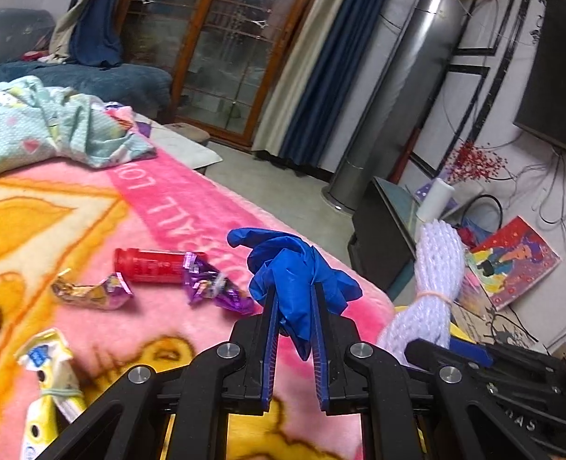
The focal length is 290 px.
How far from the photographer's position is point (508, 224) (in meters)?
0.873

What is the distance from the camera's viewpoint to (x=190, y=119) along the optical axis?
7.812ft

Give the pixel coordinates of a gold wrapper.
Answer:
[91, 293]

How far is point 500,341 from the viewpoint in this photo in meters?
0.591

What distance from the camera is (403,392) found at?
0.059 m

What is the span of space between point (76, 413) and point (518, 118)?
1.454 meters

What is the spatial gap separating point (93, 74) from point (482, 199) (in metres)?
2.251

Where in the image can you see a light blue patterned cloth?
(11, 131)

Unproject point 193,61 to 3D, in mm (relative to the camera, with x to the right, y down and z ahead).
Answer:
(-798, -1469, 2126)

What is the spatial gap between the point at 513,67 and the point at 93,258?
178.0 centimetres

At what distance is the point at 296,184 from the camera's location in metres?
2.141

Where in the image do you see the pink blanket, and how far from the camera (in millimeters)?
(180, 323), 236 millimeters

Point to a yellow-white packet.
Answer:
(49,379)

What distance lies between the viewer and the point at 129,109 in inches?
25.10

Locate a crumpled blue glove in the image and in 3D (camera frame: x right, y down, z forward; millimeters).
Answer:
[292, 272], at (4, 18, 121)

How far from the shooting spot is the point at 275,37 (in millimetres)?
2014

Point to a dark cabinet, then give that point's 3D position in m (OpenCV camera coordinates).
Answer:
[385, 234], at (0.425, 0.018, 1.143)

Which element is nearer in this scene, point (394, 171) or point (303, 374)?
point (303, 374)

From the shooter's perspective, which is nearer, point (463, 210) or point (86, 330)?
point (86, 330)

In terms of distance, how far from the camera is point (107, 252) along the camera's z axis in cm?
26.6

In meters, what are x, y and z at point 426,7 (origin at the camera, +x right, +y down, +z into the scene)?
(0.943, -1.491, 1.308)

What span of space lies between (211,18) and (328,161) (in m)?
1.635

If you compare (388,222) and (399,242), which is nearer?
(399,242)
